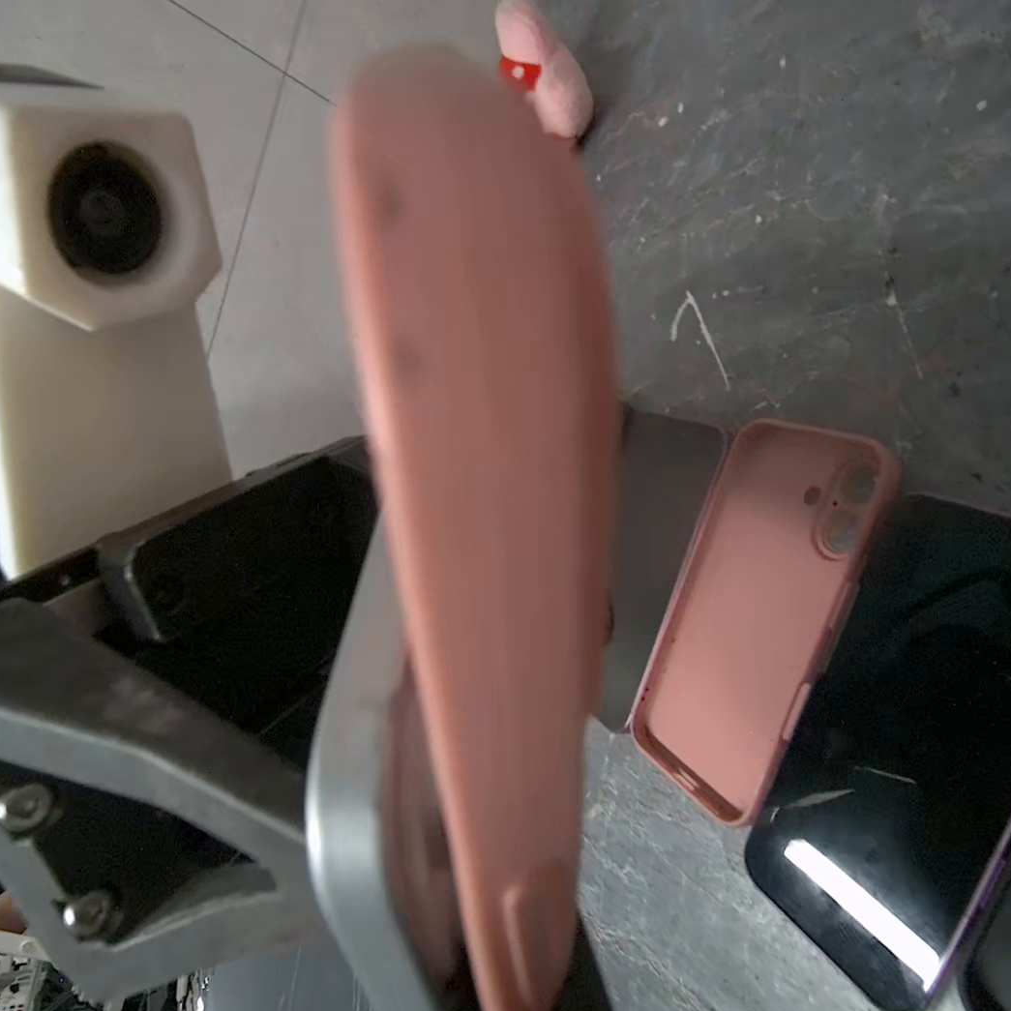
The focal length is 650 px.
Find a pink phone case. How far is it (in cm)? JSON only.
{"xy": [804, 490], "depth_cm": 26.9}
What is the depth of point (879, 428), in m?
0.251
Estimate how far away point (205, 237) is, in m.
0.118
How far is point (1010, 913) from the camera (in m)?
0.188
